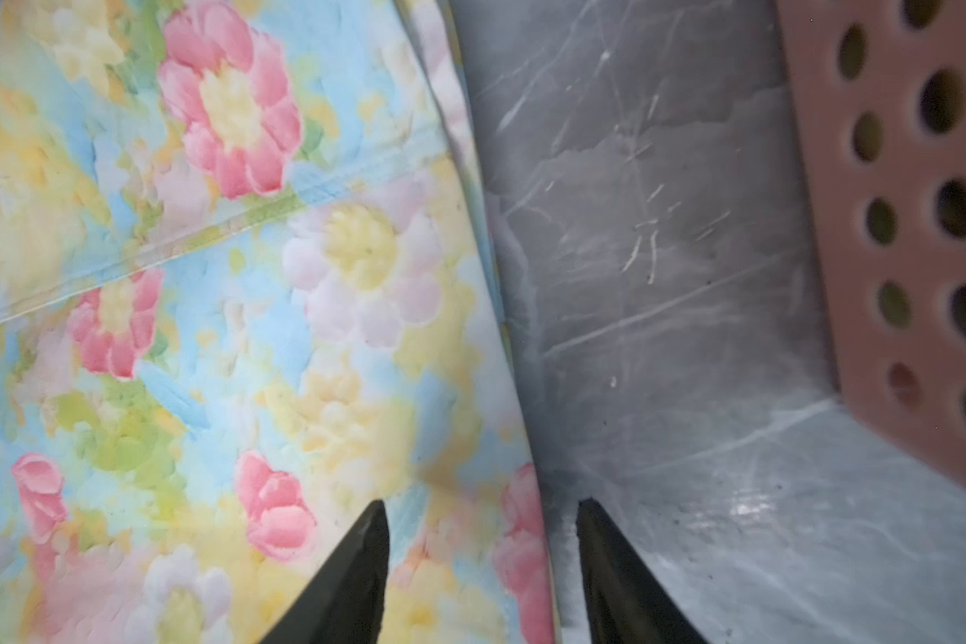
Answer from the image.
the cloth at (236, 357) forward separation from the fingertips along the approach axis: 3.6 centimeters
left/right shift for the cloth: Left by 7.6 centimeters
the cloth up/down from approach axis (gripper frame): Up by 2.2 centimeters
